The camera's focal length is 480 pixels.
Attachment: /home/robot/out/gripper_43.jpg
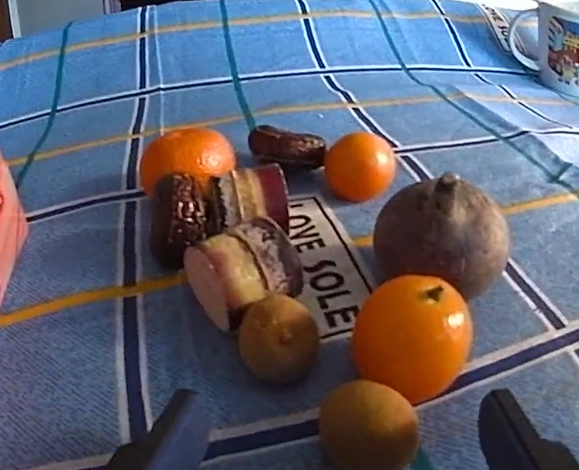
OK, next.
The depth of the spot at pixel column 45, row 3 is 292.9 cm.
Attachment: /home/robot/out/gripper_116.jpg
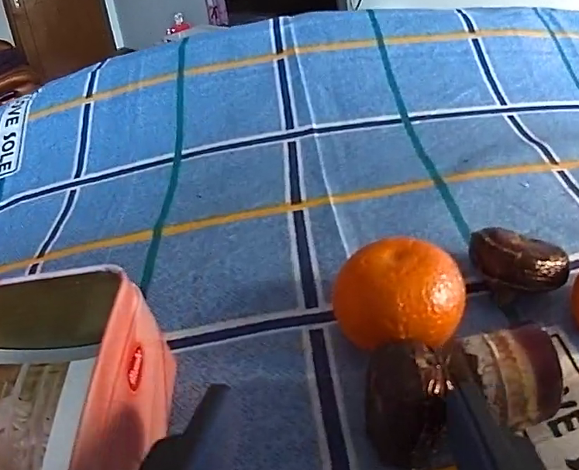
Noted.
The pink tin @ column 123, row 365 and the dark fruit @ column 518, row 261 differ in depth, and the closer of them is the pink tin.
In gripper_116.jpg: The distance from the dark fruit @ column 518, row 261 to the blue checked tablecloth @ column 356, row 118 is 17.9 cm.
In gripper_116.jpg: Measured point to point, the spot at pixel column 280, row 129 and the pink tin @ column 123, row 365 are 21.3 cm apart.
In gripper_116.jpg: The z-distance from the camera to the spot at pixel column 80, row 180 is 31.2 cm.
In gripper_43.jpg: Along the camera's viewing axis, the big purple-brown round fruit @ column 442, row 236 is 14.7 cm out.
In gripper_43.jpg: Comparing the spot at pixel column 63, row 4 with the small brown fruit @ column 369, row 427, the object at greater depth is the spot at pixel column 63, row 4.
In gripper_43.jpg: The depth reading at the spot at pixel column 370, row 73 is 40.1 cm.
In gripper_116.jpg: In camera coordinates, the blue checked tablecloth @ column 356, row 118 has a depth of 31.2 cm.
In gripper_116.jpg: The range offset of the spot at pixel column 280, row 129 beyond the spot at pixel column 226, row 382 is 14.4 cm.
